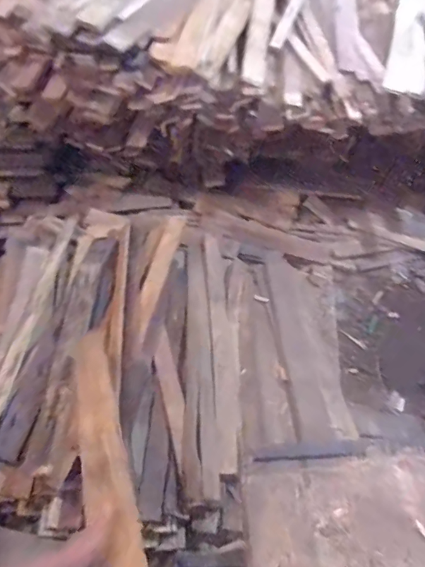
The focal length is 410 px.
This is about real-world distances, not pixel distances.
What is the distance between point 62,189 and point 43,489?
135.0cm

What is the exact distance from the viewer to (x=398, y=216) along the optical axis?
2270 millimetres

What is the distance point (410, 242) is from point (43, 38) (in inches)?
79.09

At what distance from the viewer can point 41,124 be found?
5.928 feet

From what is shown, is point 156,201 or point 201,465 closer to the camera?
point 201,465

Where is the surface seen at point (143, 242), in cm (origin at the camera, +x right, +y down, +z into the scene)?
(-28.4, -16.8, 168.6)

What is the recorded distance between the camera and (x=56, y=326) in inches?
56.86

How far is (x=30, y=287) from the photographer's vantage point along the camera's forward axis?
1603 mm

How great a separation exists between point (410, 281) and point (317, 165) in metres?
0.772

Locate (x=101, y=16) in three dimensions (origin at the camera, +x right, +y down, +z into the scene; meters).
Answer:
(-0.394, -0.950, 1.472)

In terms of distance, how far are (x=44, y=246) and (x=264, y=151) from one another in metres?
1.124

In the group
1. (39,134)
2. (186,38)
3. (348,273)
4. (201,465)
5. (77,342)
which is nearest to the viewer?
(201,465)

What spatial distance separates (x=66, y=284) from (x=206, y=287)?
1.800 ft

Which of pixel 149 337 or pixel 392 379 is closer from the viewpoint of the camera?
pixel 149 337

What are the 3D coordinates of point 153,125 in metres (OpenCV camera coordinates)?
(-0.253, -0.674, 1.752)

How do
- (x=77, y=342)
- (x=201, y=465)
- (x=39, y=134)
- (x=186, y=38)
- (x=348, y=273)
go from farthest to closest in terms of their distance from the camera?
1. (x=348, y=273)
2. (x=39, y=134)
3. (x=186, y=38)
4. (x=77, y=342)
5. (x=201, y=465)

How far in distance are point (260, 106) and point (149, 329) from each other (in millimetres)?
1111

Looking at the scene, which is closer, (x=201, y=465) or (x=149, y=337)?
(x=201, y=465)

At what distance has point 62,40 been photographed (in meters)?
1.513

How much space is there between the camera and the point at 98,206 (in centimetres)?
196.6

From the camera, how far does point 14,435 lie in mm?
1236

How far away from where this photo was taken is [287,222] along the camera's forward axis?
6.629 feet

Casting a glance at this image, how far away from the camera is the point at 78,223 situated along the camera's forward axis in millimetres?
1849
